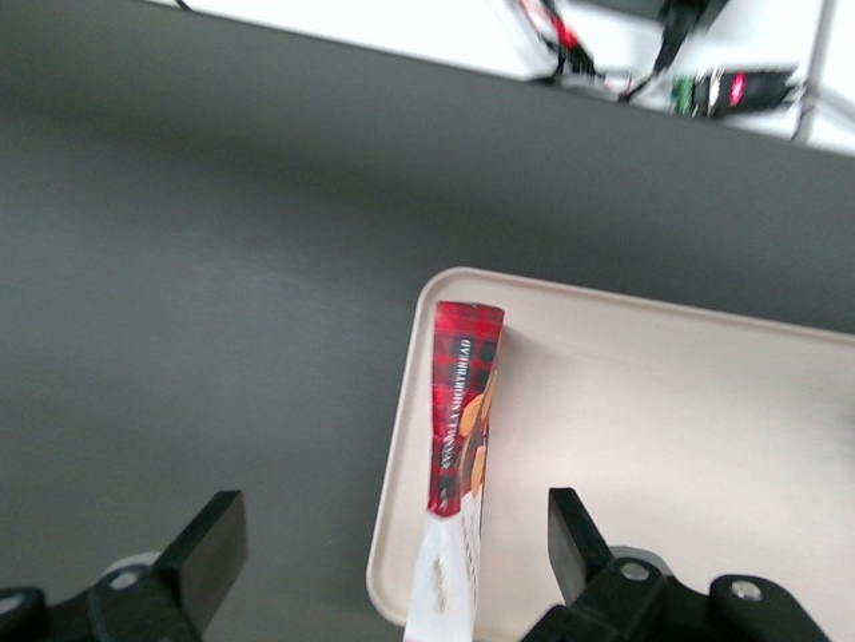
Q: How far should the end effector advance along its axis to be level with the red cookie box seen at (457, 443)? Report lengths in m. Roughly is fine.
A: Approximately 0.12 meters.
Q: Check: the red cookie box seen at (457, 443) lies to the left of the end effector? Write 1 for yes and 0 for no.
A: 0
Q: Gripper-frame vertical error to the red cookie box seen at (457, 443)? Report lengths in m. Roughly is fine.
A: 0.03 meters down.
